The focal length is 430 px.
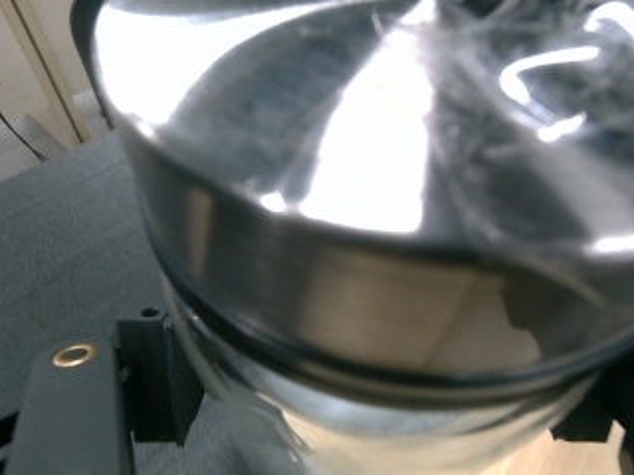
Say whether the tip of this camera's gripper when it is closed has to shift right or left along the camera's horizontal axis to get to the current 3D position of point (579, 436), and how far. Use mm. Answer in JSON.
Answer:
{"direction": "right", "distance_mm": 39}

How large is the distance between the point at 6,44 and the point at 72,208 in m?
1.429

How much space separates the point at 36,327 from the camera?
0.143 metres

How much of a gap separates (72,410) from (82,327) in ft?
0.304

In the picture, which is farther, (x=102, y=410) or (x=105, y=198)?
(x=105, y=198)

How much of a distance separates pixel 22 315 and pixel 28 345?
0.013 meters

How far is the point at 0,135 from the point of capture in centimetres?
136.4

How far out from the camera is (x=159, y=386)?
0.071 m

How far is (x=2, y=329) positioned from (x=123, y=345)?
0.104m

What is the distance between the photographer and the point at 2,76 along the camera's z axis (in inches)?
49.99

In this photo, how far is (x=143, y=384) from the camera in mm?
71

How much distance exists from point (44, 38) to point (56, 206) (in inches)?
55.98

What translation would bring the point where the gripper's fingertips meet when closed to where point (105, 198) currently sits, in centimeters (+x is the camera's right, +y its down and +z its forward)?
(-10.0, -2.4, 7.2)

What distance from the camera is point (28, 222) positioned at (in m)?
0.176

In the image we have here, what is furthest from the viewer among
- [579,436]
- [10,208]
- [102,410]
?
[10,208]

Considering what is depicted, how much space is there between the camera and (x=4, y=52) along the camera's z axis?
1236 millimetres

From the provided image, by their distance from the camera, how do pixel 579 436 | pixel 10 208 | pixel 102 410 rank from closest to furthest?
pixel 102 410 < pixel 579 436 < pixel 10 208

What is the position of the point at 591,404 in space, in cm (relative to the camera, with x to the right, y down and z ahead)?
(4.9, 3.0, 7.6)

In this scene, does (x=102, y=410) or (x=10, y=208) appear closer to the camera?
(x=102, y=410)

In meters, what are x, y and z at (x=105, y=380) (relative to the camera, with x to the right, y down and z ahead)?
(-0.030, 0.020, 0.061)

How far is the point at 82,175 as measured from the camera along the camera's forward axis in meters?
0.196

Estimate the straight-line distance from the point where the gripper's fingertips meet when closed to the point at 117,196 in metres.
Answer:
0.123

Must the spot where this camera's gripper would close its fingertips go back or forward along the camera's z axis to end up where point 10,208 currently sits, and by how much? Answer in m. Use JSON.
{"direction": "forward", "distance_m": 0.068}

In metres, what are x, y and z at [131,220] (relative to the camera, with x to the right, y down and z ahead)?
(-0.077, -0.007, 0.177)

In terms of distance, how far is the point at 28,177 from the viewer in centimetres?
19.5

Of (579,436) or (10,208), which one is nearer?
(579,436)

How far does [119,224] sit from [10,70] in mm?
1473
